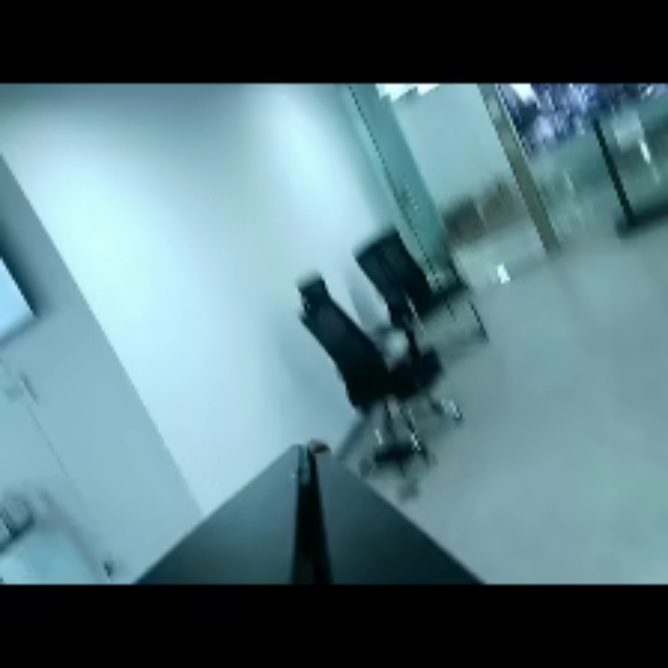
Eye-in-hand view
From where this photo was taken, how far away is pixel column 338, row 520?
From the viewpoint of this photo, pixel column 338, row 520 is 12.4 centimeters away.
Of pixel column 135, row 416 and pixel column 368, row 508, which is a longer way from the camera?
Comparing pixel column 368, row 508 and pixel column 135, row 416, the more distant object is pixel column 135, row 416.
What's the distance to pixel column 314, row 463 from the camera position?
From the lens, pixel column 314, row 463 is about 15.2 centimeters away.
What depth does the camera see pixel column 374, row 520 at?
The depth of pixel column 374, row 520 is 12.1 centimeters.
